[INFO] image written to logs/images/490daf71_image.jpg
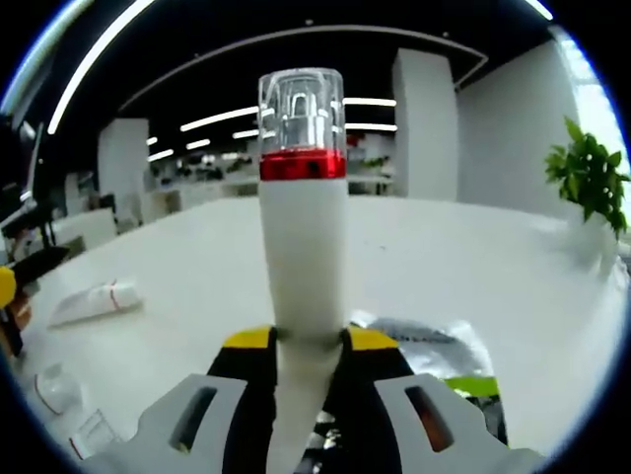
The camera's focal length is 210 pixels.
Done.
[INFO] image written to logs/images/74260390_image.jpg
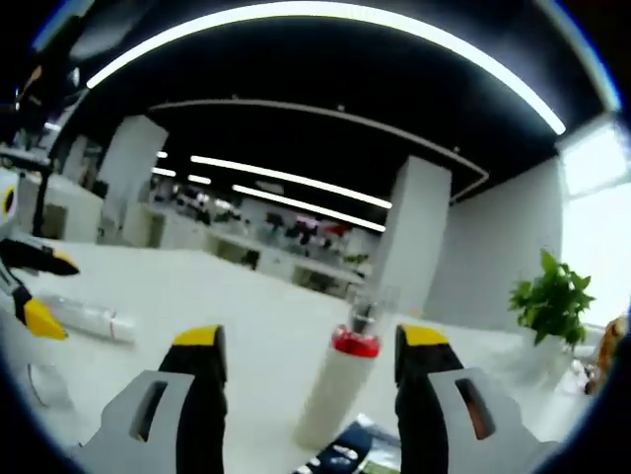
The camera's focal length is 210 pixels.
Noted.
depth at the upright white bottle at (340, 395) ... 13 cm.
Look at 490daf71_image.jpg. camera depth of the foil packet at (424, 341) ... 13 cm.
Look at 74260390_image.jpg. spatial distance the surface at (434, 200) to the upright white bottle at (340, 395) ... 296 cm.
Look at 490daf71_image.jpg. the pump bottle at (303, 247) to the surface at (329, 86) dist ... 7 cm.
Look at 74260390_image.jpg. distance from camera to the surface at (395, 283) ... 245 cm.
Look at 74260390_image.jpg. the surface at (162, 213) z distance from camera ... 263 cm.
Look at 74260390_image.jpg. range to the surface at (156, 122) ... 304 cm.
